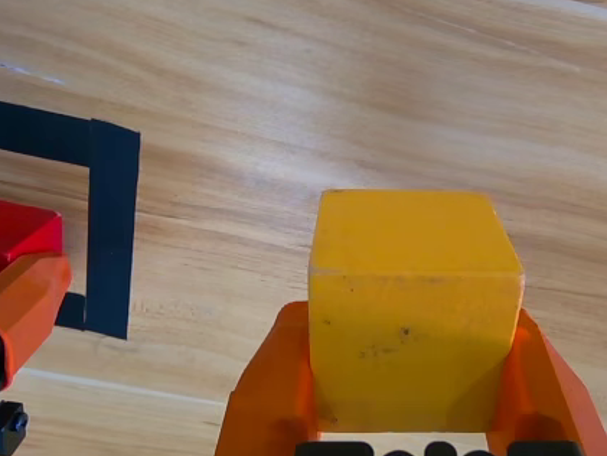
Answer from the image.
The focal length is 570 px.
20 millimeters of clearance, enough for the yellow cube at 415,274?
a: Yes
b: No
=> b
